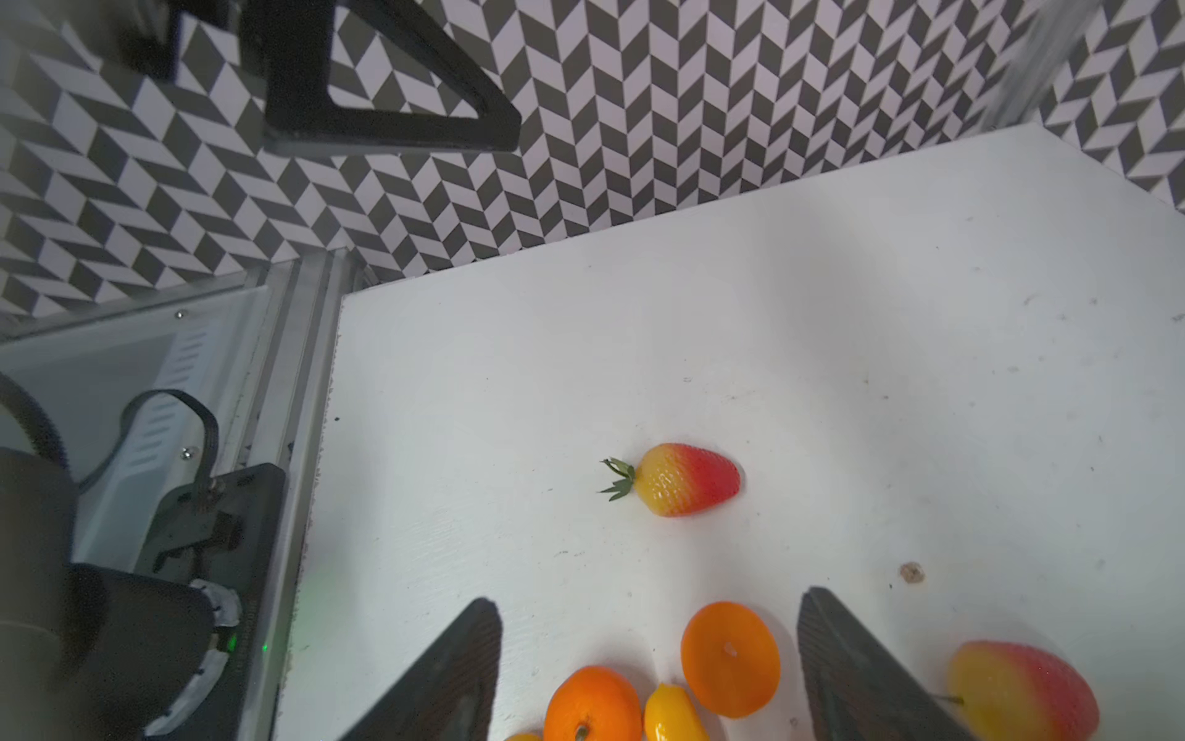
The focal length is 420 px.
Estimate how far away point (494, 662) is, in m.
0.09
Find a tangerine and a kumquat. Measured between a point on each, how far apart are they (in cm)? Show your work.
Tangerine: at (730, 659), depth ~ 19.3 cm
Kumquat: at (672, 717), depth ~ 17.9 cm
Difference in the image plane ~ 3.3 cm
Depth difference = 19.3 - 17.9 = 1.4 cm
Total distance = sqrt(difference in the image plane**2 + depth difference**2) = sqrt(3.3**2 + 1.4**2) = 3.6 cm
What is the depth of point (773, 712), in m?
0.18
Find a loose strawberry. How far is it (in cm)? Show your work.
Position in the image: (685, 479)
Opposite edges: (618, 480), (740, 480)
Apparent span = 740 - 618 = 122 px
True span ~ 7.1 cm
Distance from the camera = focal length * true span / apparent span = 420 * 7.1 / 122 = 24.4 cm
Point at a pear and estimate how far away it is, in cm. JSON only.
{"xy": [1021, 691], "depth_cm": 17.2}
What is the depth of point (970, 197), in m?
0.40
